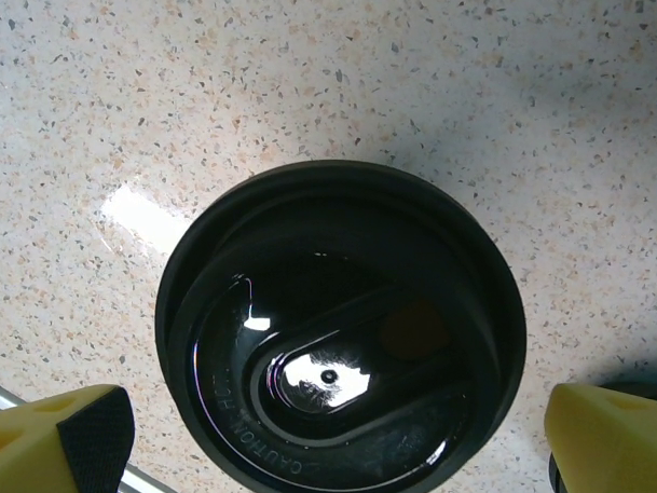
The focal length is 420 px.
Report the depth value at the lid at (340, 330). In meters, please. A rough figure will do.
0.09
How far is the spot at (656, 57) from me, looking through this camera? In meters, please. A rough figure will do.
0.17
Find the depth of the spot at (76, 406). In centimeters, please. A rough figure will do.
8
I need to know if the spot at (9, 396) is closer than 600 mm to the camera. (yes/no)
yes
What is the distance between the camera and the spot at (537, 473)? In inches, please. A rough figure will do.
9
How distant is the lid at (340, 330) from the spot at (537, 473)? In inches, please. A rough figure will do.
8
